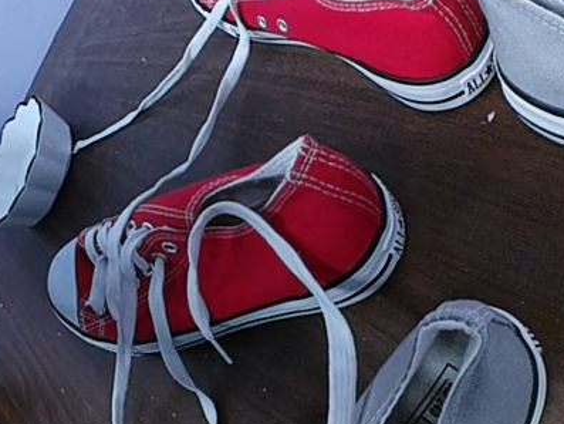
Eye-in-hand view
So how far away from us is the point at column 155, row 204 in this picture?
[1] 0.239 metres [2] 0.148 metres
[1]
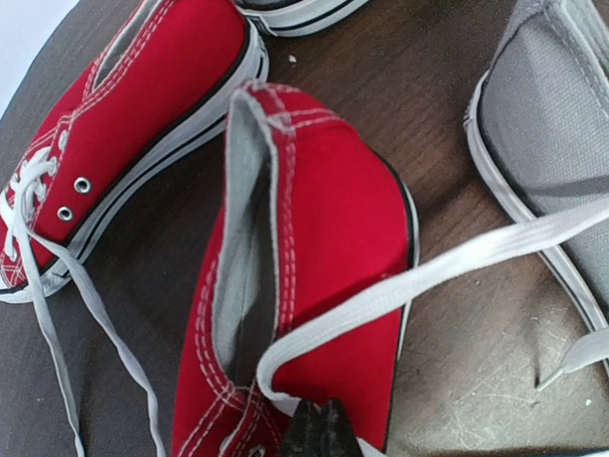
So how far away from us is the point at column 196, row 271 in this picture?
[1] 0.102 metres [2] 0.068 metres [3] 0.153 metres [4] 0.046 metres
[3]
